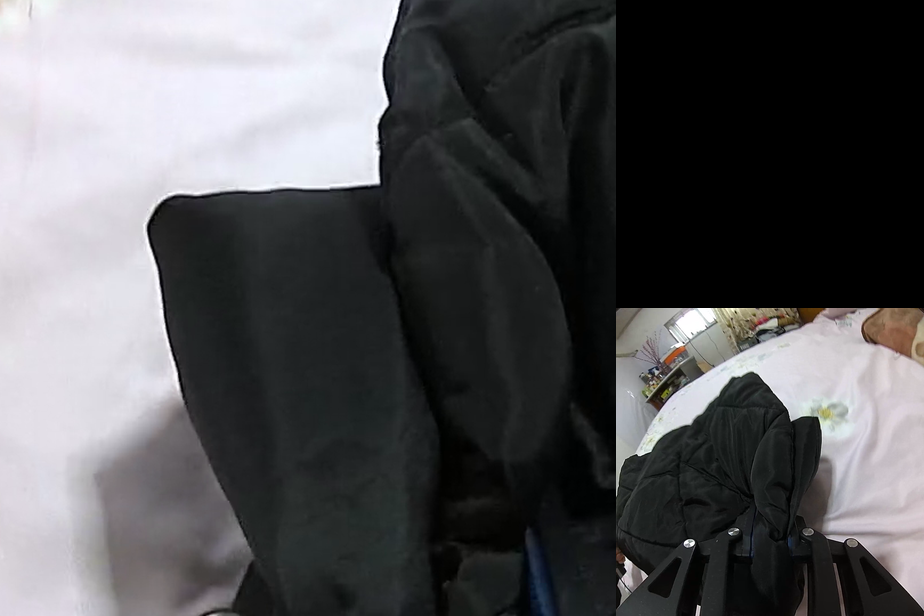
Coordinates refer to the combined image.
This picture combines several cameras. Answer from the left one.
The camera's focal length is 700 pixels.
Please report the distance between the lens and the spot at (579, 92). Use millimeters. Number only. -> 101
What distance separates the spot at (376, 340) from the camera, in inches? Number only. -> 4.1
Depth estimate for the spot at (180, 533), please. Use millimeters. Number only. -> 179
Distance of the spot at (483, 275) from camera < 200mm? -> Yes
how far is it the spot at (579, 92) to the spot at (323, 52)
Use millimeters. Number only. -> 249
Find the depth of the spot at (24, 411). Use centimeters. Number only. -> 18.7
